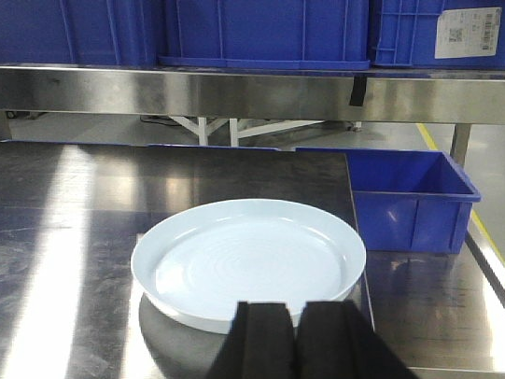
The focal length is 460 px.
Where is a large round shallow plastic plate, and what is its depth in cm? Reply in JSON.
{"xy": [217, 256], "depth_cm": 39.3}
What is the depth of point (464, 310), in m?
0.971
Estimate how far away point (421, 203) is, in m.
1.109
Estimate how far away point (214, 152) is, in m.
0.639
